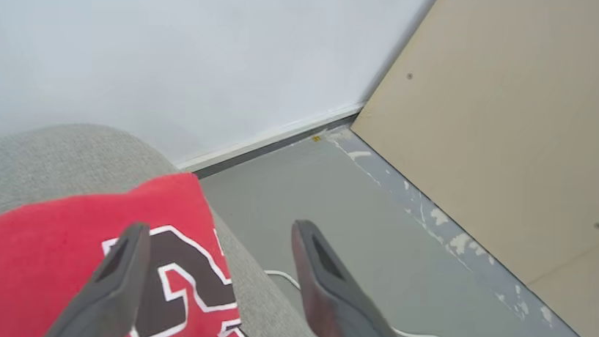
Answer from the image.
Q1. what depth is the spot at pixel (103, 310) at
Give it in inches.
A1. 2.7 inches

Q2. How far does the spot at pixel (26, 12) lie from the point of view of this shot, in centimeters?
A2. 32.2 centimeters

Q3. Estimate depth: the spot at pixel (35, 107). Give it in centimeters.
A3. 37.9 centimeters

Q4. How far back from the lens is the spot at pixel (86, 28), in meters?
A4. 0.375 meters

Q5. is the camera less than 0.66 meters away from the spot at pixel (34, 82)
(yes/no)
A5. yes

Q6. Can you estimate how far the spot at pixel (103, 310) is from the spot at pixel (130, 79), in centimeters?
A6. 45.3 centimeters

